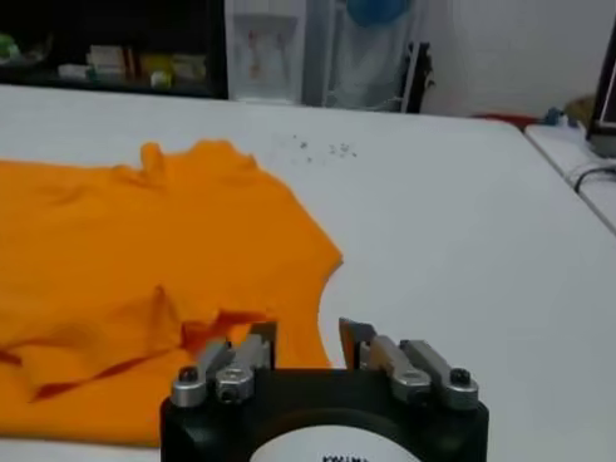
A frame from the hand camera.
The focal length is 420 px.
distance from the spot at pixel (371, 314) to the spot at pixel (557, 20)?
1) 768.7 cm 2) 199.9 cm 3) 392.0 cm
2
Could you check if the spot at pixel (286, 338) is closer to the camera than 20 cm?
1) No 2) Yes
1
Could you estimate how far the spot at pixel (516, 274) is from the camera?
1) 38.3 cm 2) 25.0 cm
1
